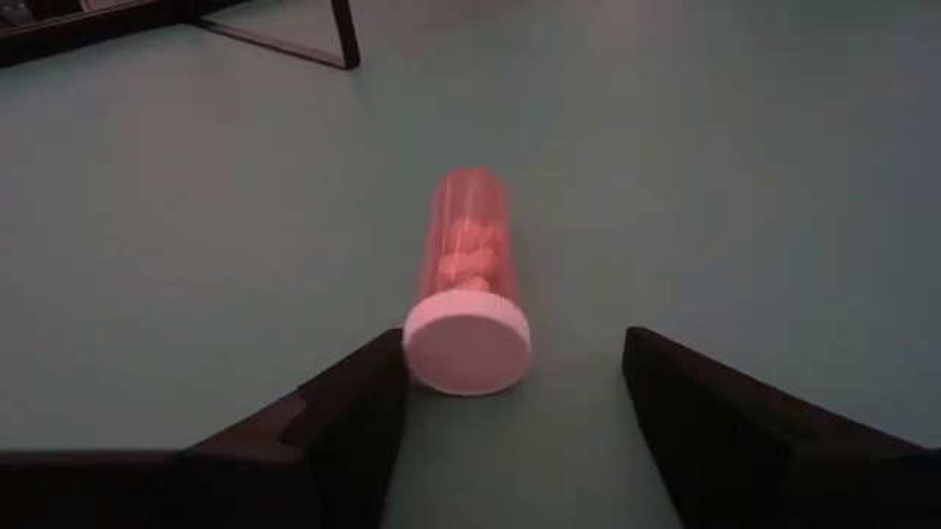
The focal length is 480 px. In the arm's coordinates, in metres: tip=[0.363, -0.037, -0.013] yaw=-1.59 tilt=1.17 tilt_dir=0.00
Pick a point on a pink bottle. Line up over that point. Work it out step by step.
Pink bottle: at (469, 287)
Going straight down, the gripper lands at: (518, 351)
Gap right in the picture ≈ -0.010 m
Gap up in the picture ≈ 0.002 m
Picture right, in the arm's axes = (cos(yaw), sin(yaw)) = (cos(-1.59), sin(-1.59)) = (-0.019, -1.000)
Picture up, in the arm's axes = (-sin(yaw), cos(yaw)) = (1.000, -0.019)
Move = gap right * picture right + gap up * picture up = -0.010 * (-0.019, -1.000) + 0.002 * (1.000, -0.019) = (0.002, 0.010) m
New position = tip + move = (0.363, -0.037) + (0.002, 0.010) = (0.365, -0.027) m
Distance to move = sqrt(0.002^2 + 0.010^2) = 0.010 m
Lined up before moving (within 0.02 m)? 0.010 < 0.02, so yes
